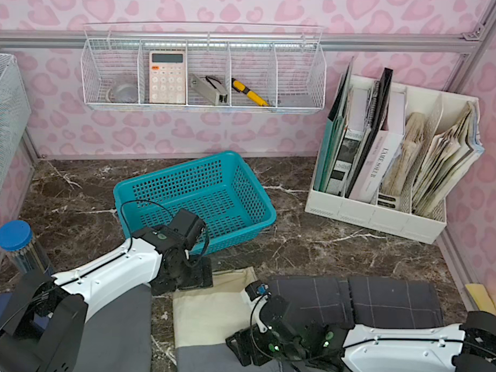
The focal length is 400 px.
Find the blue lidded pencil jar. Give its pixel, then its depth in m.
(15, 238), 0.808 m
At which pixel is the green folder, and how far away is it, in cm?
(334, 131), 89.3 cm
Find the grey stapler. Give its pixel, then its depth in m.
(213, 93), 0.913 m
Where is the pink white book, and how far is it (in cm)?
(370, 179), 101.0 cm
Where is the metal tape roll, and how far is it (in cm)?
(125, 94), 98.2 cm
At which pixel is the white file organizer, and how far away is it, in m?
(392, 155), 0.948 m
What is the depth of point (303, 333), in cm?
66.2
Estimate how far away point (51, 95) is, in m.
1.107
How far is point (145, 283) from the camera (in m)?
0.628
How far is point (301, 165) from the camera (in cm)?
121.0
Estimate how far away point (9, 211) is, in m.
1.142
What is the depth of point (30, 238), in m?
0.834
